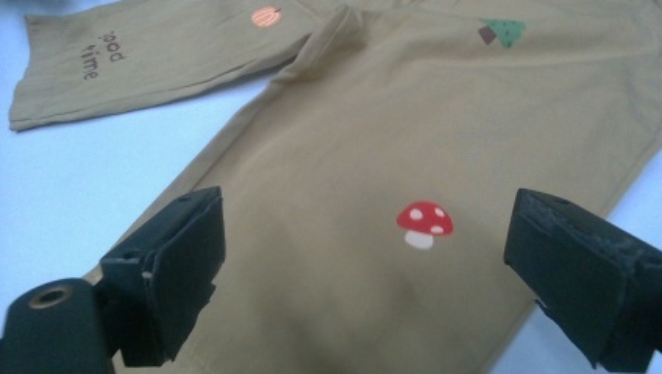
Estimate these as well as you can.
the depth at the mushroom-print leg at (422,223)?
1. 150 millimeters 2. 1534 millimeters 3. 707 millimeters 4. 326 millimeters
1

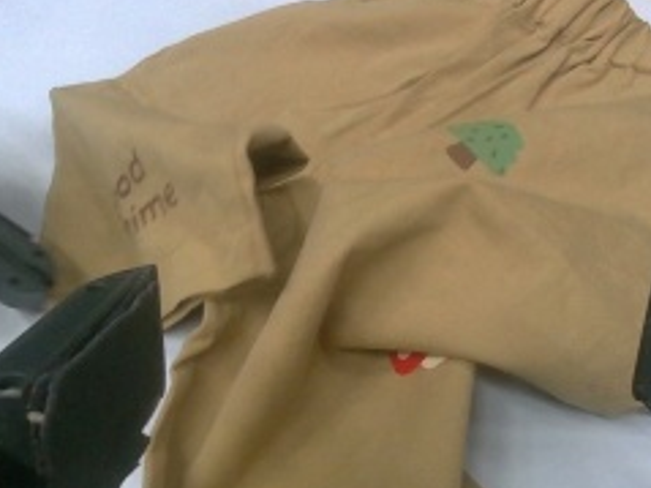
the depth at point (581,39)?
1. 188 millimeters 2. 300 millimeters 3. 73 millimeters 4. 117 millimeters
2

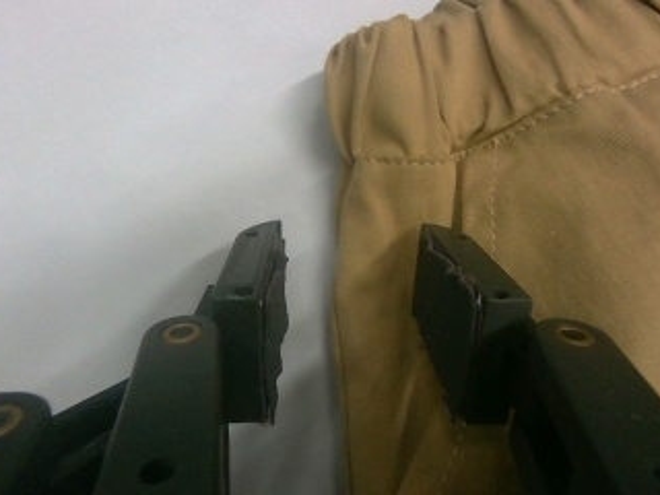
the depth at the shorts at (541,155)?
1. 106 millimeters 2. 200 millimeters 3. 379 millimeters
1

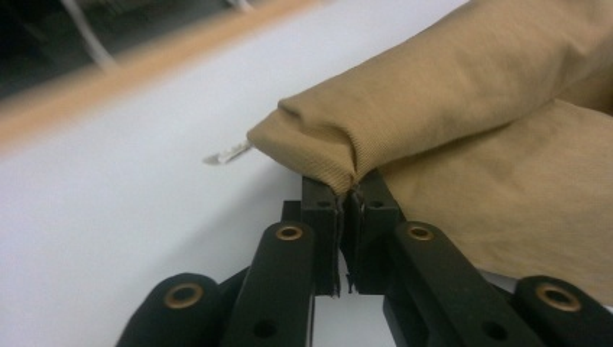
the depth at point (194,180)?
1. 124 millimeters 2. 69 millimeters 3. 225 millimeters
3

